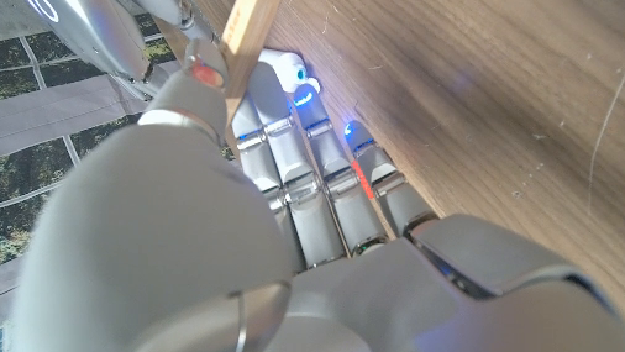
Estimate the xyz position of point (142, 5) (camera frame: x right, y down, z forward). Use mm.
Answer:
(-145, -133, 251)

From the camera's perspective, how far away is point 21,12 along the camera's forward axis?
0.776m

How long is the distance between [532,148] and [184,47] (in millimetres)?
757

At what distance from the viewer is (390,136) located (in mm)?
249

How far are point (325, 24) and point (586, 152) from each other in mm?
220

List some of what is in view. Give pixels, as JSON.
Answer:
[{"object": "pale handle", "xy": [250, 24]}]

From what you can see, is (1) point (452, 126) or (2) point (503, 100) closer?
(2) point (503, 100)

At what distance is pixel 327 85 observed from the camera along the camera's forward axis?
30.0cm

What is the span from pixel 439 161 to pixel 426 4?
0.100 metres

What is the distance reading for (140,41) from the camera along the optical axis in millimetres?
261

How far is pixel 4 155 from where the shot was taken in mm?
600

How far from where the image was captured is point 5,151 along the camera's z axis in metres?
0.605

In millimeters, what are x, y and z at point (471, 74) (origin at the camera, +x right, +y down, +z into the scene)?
(101, -58, 176)

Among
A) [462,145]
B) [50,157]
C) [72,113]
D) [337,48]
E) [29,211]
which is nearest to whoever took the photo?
[462,145]

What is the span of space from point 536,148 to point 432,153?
70 mm

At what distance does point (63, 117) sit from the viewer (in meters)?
0.674

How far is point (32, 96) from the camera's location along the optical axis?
688mm

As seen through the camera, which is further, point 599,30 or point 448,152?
point 448,152
